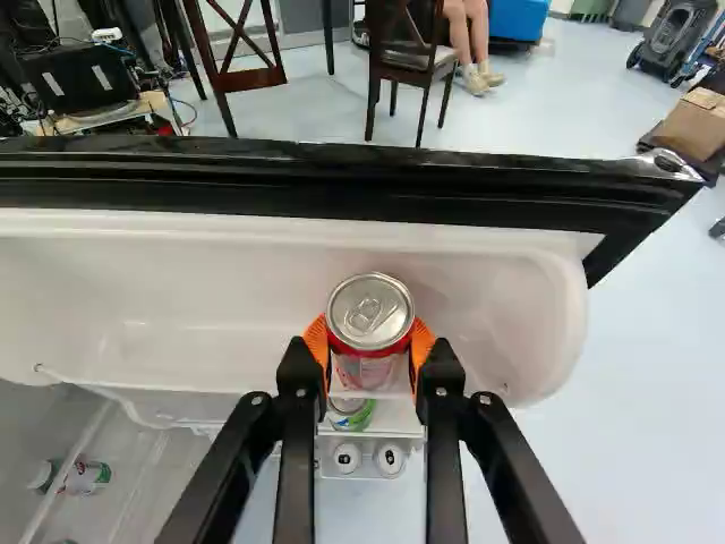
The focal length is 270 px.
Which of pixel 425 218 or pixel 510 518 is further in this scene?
pixel 425 218

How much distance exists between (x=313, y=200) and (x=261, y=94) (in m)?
2.621

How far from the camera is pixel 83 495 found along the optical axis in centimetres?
43.2

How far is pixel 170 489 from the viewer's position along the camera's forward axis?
55.0 cm

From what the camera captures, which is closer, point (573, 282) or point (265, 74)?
point (573, 282)

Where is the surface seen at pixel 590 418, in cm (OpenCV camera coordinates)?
(65.0, 40.8, 80.2)

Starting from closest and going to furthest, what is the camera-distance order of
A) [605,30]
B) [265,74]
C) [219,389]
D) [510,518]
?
[510,518] < [219,389] < [265,74] < [605,30]

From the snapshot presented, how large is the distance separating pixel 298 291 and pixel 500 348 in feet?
0.516

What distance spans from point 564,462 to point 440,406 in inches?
35.40

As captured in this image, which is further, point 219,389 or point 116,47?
point 116,47

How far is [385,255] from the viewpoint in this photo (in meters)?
0.168

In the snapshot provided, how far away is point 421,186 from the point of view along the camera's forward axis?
0.130 metres

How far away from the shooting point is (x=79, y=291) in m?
0.203

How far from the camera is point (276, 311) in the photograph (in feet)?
0.743

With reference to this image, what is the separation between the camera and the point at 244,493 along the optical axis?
0.102 metres

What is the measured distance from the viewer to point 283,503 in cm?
8.4

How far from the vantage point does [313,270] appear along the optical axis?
183mm

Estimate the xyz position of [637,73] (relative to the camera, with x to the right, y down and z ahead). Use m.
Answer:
(3.028, -2.421, 2.979)

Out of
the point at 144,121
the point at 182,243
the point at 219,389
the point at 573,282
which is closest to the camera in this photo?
the point at 573,282

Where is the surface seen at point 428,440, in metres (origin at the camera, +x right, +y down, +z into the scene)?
(0.021, 0.062, 0.106)

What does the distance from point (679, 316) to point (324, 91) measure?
2.616 meters

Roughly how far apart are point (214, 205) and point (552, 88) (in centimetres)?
340.1

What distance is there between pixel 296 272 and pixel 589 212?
0.175m
